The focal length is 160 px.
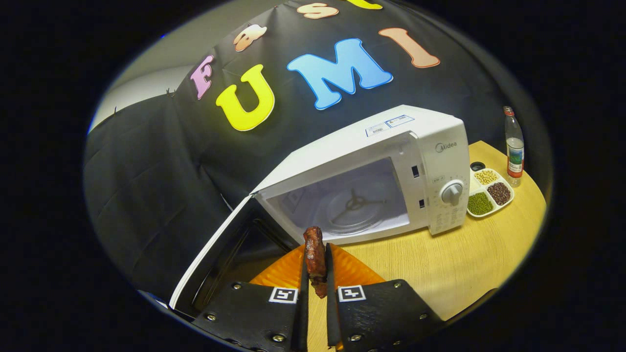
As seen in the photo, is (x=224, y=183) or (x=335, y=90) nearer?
(x=335, y=90)

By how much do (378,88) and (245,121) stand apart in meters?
0.582

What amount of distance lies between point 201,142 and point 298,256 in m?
0.973

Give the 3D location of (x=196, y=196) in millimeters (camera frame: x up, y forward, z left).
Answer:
(-97, 747, 718)

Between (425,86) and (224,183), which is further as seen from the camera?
(224,183)

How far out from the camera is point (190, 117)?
2.238 feet

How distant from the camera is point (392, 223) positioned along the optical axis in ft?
0.951

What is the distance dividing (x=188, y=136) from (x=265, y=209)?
934mm

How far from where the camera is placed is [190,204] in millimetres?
700

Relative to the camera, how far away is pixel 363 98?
0.502m

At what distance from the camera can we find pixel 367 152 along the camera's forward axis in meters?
0.196

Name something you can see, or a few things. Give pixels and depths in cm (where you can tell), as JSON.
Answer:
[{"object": "orange plate", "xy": [347, 271], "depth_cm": 9.1}, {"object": "white divided tray", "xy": [489, 192]}, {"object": "white microwave", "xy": [386, 162]}, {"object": "clear bottle", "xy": [514, 147]}, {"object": "wooden table", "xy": [440, 264]}, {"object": "glass turntable", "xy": [349, 207]}]

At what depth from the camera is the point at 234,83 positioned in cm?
54.9

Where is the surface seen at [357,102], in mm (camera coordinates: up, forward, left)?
(343, 515, -149)

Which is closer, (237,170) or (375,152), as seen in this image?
(375,152)

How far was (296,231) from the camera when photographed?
36.0 cm

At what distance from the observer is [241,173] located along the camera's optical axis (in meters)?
0.777

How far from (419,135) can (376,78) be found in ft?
1.637
